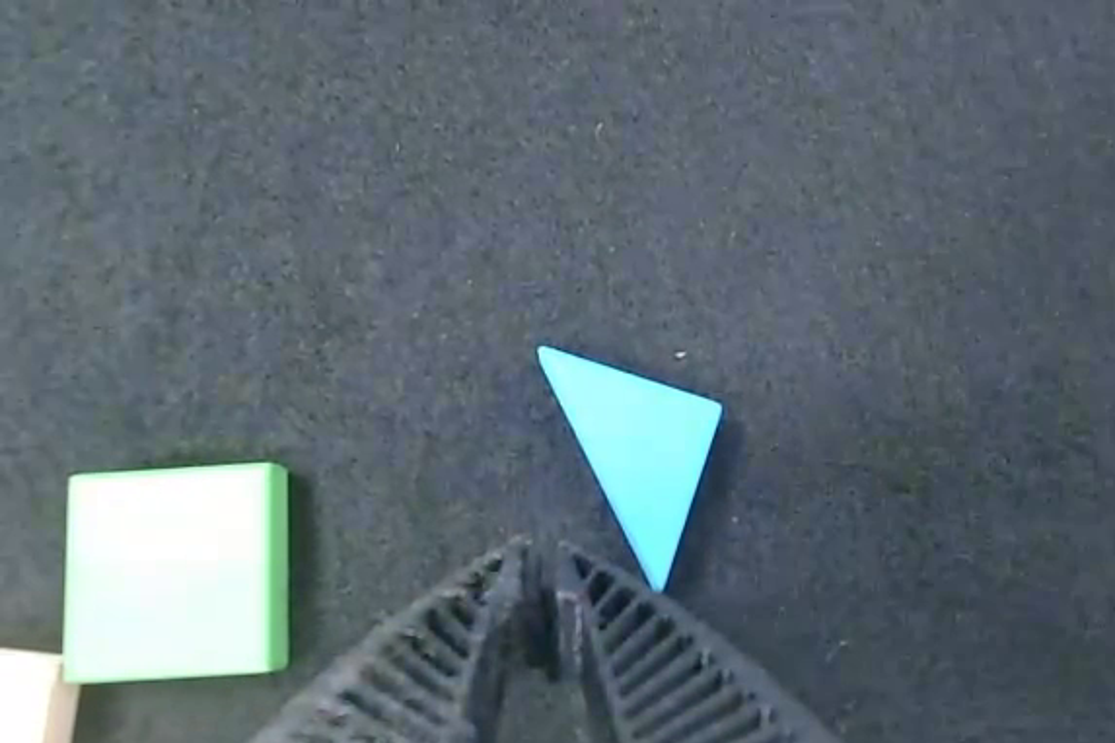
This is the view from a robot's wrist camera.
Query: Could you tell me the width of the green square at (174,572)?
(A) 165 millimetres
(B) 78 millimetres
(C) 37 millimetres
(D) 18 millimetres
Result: C
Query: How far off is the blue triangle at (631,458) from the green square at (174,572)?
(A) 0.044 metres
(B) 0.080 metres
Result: B
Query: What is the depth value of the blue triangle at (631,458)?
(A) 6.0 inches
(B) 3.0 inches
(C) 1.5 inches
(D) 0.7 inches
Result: A
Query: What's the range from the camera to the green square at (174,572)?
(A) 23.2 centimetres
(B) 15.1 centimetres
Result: B
